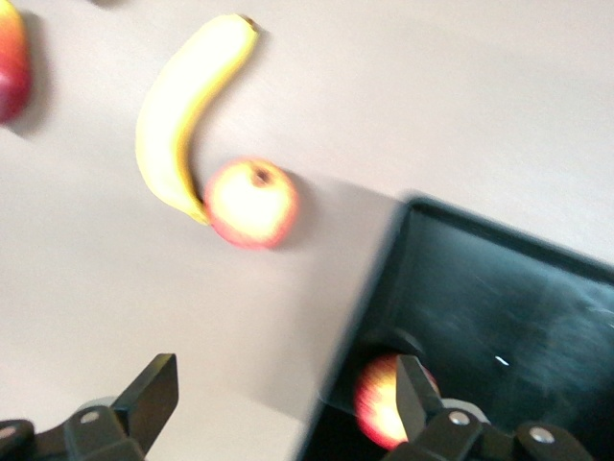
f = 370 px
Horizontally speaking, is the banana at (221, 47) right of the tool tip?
No.

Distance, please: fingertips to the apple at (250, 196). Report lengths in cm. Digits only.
16.4

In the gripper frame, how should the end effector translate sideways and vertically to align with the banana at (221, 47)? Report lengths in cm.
left: 6.7, up: 21.0

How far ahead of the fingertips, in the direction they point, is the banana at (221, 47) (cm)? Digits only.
17.6

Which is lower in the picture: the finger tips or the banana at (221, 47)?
The finger tips.

